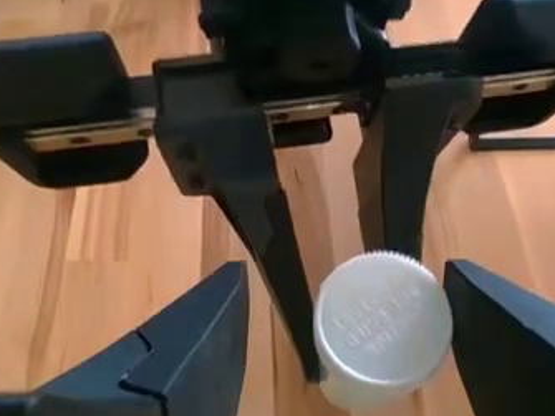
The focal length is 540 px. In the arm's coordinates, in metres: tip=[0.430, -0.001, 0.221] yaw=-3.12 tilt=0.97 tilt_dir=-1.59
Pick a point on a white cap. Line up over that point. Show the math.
White cap: at (381, 325)
Spot straight below the gripper: (355, 280)
Offset right in the image ~ 0.005 m
Offset up in the image ~ -0.009 m
Image right, in the arm's axes = (cos(yaw), sin(yaw)) = (cos(-3.12), sin(-3.12)) = (-1.000, -0.022)
Image up, in the arm's axes = (-sin(yaw), cos(yaw)) = (0.022, -1.000)
Move = offset right * image right + offset up * image up = 0.005 * (-1.000, -0.022) + (-0.009) * (0.022, -1.000) = (-0.005, 0.009) m
Target = tip + move = (0.430, -0.001) + (-0.005, 0.009) = (0.425, 0.008) m
Distance to move = sqrt((-0.005)**2 + 0.009**2) = 0.010 m
Lined up to begin with (within 0.02 m)? 0.010 < 0.02, so yes
